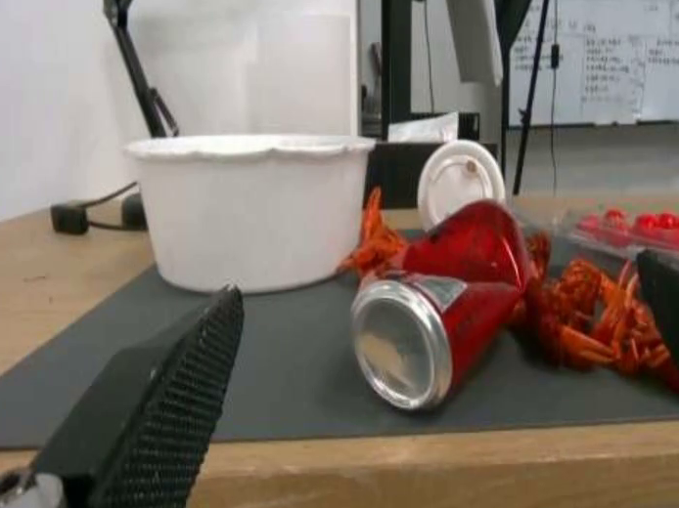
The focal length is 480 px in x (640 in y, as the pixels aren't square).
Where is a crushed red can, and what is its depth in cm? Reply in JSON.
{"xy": [428, 317], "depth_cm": 20.1}
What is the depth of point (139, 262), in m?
0.456
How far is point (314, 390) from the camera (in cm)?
24.8
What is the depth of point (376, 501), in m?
0.193
